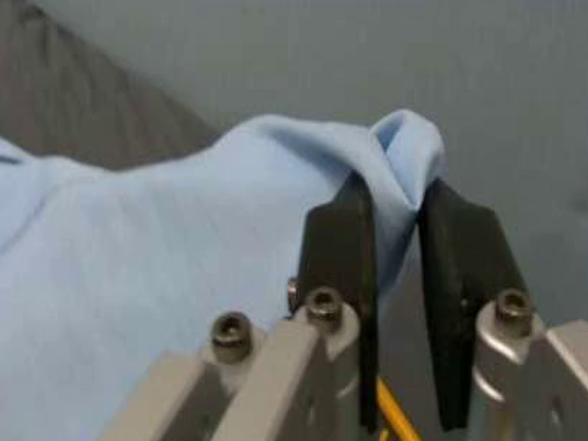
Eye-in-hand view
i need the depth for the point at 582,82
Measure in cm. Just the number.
36.4
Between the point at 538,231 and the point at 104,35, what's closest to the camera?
point at 538,231
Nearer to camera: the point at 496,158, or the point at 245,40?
point at 496,158
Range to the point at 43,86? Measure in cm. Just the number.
57.1
